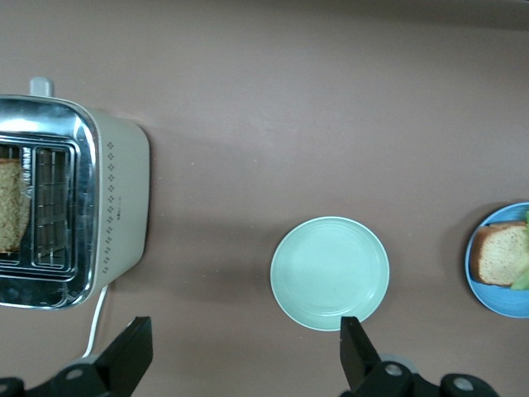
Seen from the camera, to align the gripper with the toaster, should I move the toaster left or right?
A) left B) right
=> B)
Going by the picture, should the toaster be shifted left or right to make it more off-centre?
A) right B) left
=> B)
